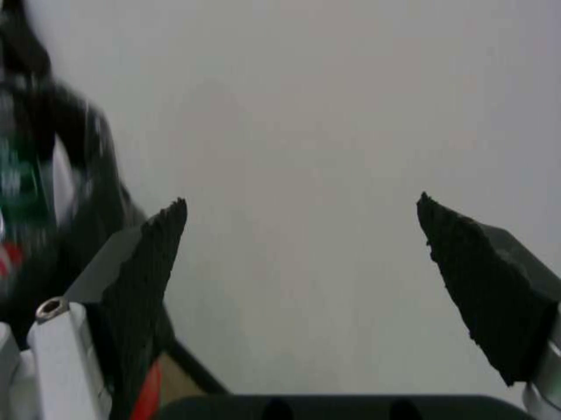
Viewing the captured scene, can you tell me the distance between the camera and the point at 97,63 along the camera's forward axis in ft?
2.039

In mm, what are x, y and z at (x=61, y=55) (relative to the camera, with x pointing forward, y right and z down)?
(702, -542, -289)

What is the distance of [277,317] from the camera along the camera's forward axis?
0.494 m

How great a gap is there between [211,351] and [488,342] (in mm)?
632

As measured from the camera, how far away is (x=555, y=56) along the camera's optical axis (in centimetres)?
23.7

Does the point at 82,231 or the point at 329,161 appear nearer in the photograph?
the point at 82,231

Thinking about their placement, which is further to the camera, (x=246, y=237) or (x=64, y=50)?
(x=64, y=50)

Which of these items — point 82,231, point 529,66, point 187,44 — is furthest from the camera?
point 187,44

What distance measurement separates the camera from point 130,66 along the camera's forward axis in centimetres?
56.1

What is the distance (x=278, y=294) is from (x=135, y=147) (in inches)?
15.54

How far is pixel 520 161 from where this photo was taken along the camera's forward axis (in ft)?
0.870

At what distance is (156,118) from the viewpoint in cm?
55.1

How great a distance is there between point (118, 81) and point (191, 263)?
32.4 cm

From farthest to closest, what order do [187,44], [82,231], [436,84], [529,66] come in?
[187,44] → [436,84] → [529,66] → [82,231]

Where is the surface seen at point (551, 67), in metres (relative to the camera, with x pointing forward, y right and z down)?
(0.240, 0.230, -0.091)

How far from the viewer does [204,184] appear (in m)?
0.519

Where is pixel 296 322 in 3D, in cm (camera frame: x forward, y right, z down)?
(47.2, 2.8, 13.9)

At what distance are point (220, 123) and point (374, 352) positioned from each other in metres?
0.351

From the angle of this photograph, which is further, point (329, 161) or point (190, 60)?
point (190, 60)

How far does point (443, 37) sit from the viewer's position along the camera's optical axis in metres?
0.276

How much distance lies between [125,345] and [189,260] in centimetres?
54.4

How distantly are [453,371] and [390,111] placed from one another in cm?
25.1

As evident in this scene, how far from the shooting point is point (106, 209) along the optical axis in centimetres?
17.2
